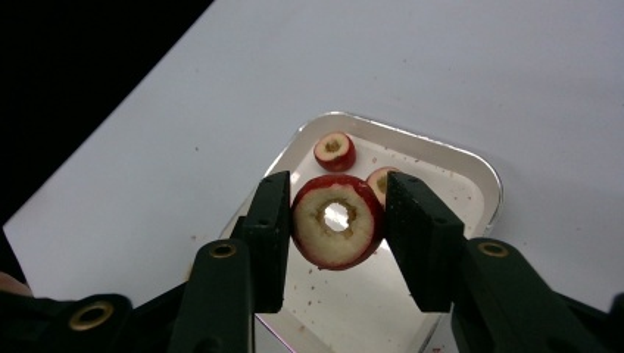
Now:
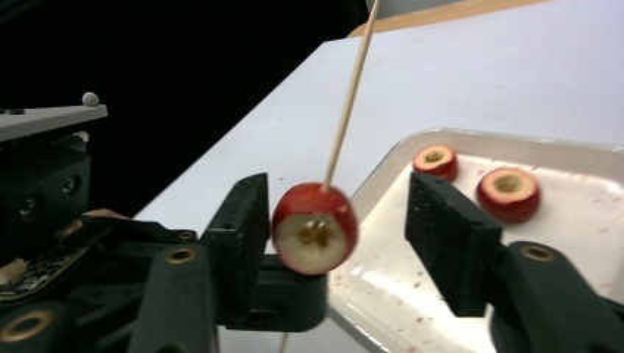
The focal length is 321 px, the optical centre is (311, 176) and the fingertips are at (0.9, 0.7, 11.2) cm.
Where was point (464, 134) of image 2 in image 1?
[363, 121]
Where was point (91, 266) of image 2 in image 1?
out of view
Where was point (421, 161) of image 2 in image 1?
[322, 149]
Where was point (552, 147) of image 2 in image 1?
[432, 145]
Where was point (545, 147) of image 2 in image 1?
[425, 144]
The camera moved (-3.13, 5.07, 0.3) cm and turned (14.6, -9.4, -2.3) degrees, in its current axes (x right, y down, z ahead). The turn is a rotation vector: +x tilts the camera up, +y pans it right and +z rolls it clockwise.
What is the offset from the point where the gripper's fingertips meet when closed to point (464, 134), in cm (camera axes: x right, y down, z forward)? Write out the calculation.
Same point in image 1: (363, 121)
Lens distortion: small
Corrected for the turn = (363, 121) rotated by (-14.6, 9.4, 2.3) degrees = (419, 206)
Disparity in y = 206 - 134 = 72 px
Pixels from centre = 206 - 176 = 30 px
Depth = (focal length * move down - pixels from centre * move ahead) / disparity = (321 * 5.07 - 30 * 0.3) / 72 = (1627.47 - 9) / 72 = 1618.47 / 72 = 22.5 cm
Right of the camera = (x - centre x) * depth / focal length = (464 - 311) * 22.5 / 321 = 10.7 cm
Down from the camera = (y - centre y) * depth / focal length = (134 - 176) * 22.5 / 321 = -2.9 cm
Offset = (right, down, depth) - fingertips = (10.7, -2.9, 22.5) - (0.9, 0.7, 11.2) = (9.8, -3.6, 11.3) cm
Between the fingers? no
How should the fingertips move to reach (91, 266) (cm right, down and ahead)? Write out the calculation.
Same point in image 1: out of view, so can't triangulate
Depth by eye ≈ 12.3 cm
Right of the camera = (x - centre x) * depth / focal length = (91 - 311) * 12.3 / 321 = -8.4 cm
Down from the camera = (y - centre y) * depth / focal length = (266 - 176) * 12.3 / 321 = 3.4 cm
Offset = (right, down, depth) - fingertips = (-8.4, 3.4, 12.3) - (0.9, 0.7, 11.2) = (-9.3, 2.7, 1.1) cm
Between the fingers? no
